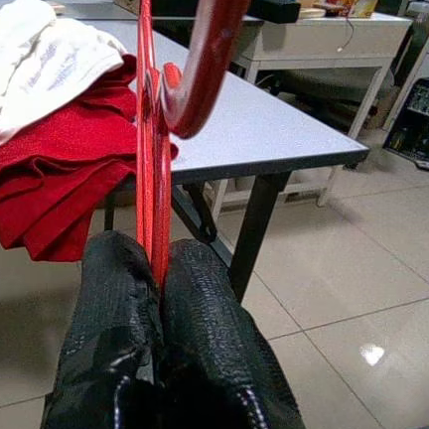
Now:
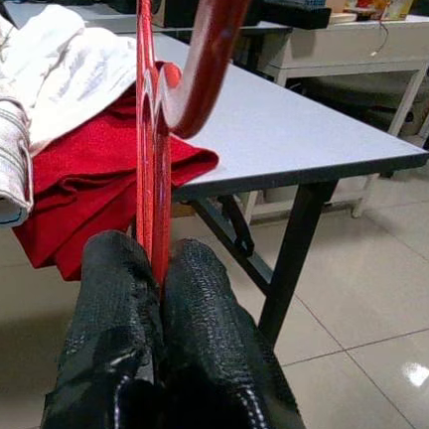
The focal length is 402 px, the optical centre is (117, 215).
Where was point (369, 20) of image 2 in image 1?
[337, 16]
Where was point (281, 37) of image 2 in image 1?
[253, 29]
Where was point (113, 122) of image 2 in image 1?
[81, 112]
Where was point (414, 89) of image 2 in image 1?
[377, 85]
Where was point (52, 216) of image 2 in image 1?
[20, 200]
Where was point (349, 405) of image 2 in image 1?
[304, 381]
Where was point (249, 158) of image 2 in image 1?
[209, 149]
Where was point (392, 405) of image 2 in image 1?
[343, 381]
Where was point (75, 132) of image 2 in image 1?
[45, 121]
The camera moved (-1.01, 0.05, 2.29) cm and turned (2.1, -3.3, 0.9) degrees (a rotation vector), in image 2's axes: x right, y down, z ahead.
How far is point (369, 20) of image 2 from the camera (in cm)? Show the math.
Same point in image 1: (337, 16)
Lens distortion: small
With the camera's turn undone = (337, 16) rotated by (-2.1, 3.3, -0.9) degrees = (361, 24)
Disparity in x = 361 - 369 = -8 px, too small to triangulate
Depth ≈ 108.9 cm
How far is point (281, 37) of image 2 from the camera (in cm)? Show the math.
Same point in image 1: (253, 29)
Lens distortion: small
With the camera's turn undone = (253, 29) rotated by (-2.1, 3.3, -0.9) degrees = (274, 41)
Disparity in x = 274 - 281 = -7 px, too small to triangulate
Depth ≈ 102.5 cm
